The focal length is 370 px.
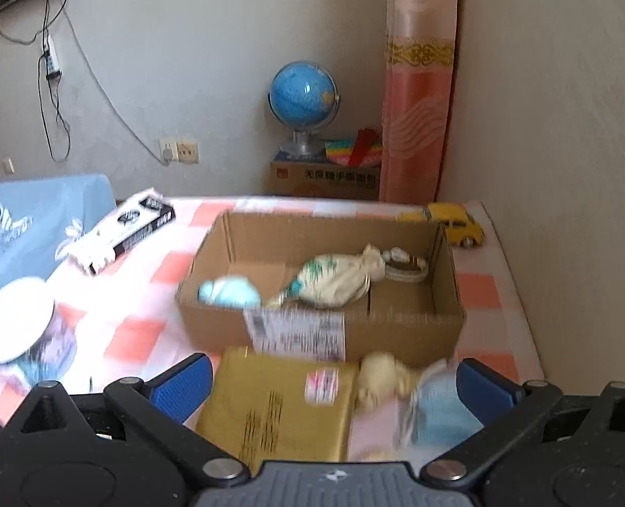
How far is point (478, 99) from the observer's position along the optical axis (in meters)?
0.588

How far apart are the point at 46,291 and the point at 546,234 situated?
502 mm

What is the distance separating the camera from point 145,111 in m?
1.329

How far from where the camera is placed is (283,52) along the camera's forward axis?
1.147m

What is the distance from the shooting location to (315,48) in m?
1.128

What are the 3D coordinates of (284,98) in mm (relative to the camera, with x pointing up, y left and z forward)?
(455, 86, 1050)

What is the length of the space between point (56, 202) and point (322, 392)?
877mm

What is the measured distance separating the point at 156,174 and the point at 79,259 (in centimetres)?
117.7

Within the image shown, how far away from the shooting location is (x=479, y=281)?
39.9cm

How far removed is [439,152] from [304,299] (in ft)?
2.156

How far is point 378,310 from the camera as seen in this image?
36.7cm

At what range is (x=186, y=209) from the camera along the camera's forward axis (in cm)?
54.8

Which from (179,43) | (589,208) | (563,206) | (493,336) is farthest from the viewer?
(179,43)

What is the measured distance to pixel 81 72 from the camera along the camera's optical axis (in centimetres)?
123.3

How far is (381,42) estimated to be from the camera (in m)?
1.086

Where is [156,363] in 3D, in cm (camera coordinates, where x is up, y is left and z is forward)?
(-10.1, 14.8, 32.4)

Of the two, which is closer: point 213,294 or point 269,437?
point 269,437

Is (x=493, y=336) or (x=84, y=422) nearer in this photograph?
(x=84, y=422)

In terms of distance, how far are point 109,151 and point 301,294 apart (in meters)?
1.480

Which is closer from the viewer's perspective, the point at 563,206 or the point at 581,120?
the point at 581,120

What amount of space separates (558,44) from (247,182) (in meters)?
1.280

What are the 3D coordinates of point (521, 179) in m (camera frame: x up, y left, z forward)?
(0.091, -0.248, 0.399)

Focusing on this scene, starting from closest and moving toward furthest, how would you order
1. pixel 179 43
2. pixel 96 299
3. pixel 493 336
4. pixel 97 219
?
pixel 493 336
pixel 96 299
pixel 97 219
pixel 179 43
